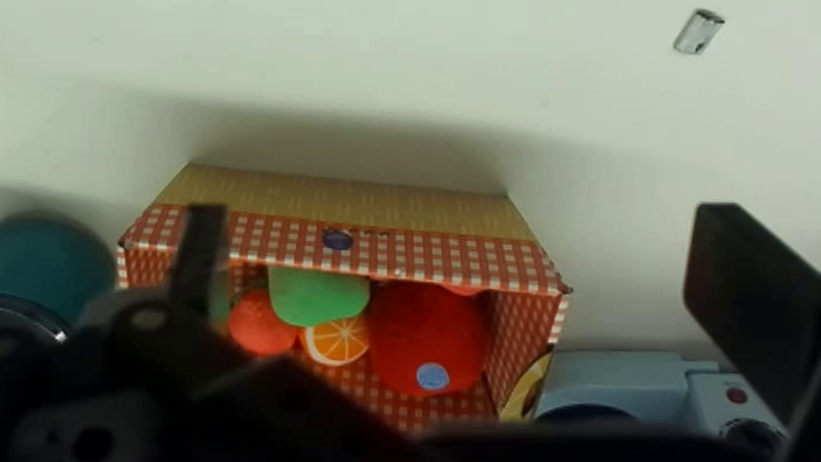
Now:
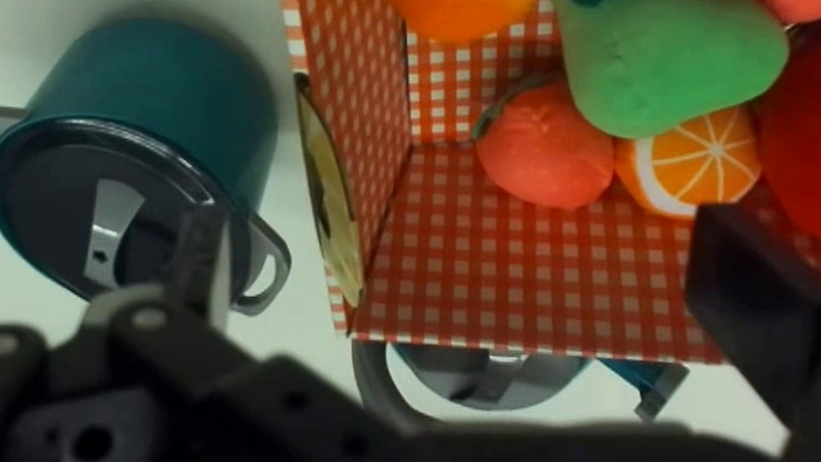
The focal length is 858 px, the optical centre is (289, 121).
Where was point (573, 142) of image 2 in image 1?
[273, 323]
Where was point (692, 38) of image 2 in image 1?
[320, 289]
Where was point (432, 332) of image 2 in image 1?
hidden
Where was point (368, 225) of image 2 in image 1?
hidden
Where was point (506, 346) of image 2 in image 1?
hidden
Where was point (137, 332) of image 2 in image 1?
on the gripper
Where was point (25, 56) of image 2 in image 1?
out of view
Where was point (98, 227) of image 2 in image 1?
hidden
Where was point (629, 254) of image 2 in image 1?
hidden
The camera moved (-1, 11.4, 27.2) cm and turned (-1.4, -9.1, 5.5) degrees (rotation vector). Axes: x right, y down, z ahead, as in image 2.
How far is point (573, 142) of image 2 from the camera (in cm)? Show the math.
Same point in image 1: (273, 323)
Lens distortion: small
With the camera's turn undone = (273, 323) rotated by (1.4, 9.1, -5.5) degrees = (428, 297)
Parallax in y = 297 - 142 = 155 px
Pixels from centre = 297 - 121 = 176 px
Depth = (focal length · move down - pixels from centre · move ahead) / parallax = (858 · 11.4 - 176 · 27.2) / 155 = (9781.2 - 4787.2) / 155 = 4994 / 155 = 32.2 cm
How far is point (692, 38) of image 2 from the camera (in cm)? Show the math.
Same point in image 1: (320, 289)
Lens distortion: small
With the camera's turn undone = (320, 289) rotated by (1.4, 9.1, -5.5) degrees = (473, 260)
Parallax in y = 260 - 38 = 222 px
Pixels from centre = 260 - 121 = 139 px
Depth = (focal length · move down - pixels from centre · move ahead) / parallax = (858 · 11.4 - 139 · 27.2) / 222 = (9781.2 - 3780.8) / 222 = 6000.4 / 222 = 27.0 cm
